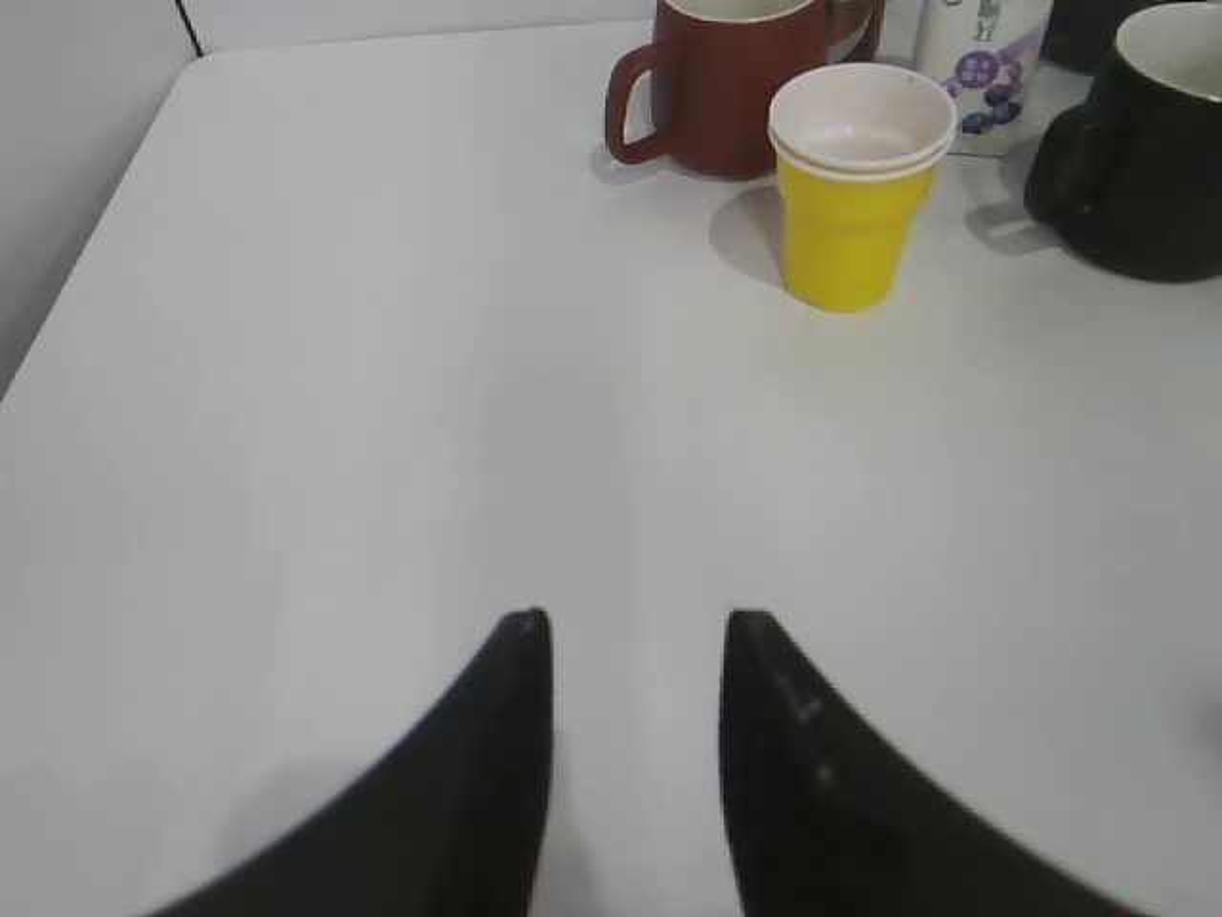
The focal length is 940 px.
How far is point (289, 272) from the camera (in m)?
0.454
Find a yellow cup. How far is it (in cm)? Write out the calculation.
Position in the image: (858, 182)
Edges: (862, 63), (862, 308)
Size in the image = 308 - 63 = 245 px
Actual size ≈ 10.1 cm
Depth = focal length × actual size / size in the image = 940 × 10.1 / 245 = 38.8 cm
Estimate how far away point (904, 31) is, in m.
0.562
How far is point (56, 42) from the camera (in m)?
0.512
